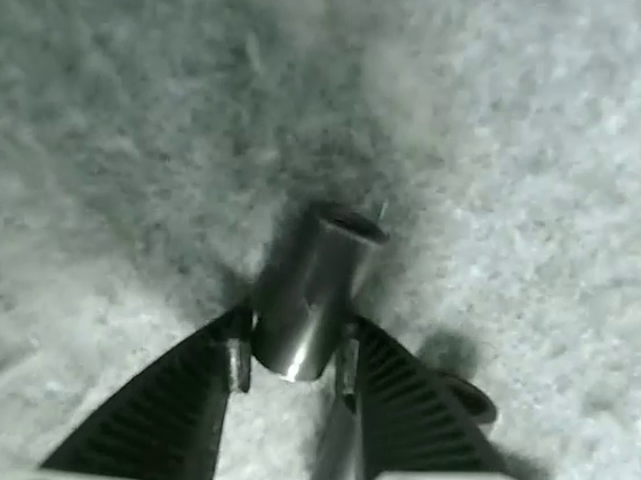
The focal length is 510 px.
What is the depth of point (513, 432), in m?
0.13
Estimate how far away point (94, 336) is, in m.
0.11
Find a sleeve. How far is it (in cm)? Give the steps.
Pixel: (312, 290)
Opposite edges: (269, 370), (348, 207)
Span in the image = √((348 - 269)² + (370 - 207)²) = 181 px
Physical span ≈ 3.9 cm
Distance from the camera = focal length · physical span / span in the image = 510 · 3.9 / 181 = 11.0 cm
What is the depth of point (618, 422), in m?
0.13
